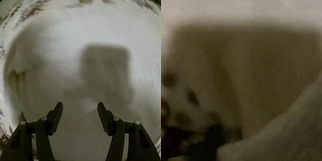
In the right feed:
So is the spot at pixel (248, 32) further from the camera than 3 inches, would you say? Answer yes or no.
yes

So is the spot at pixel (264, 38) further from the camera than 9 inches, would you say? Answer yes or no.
no

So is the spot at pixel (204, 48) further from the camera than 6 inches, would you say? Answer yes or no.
no

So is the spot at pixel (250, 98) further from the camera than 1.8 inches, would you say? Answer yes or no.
yes

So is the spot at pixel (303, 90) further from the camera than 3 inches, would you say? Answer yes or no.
yes

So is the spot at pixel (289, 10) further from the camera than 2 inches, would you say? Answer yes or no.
yes

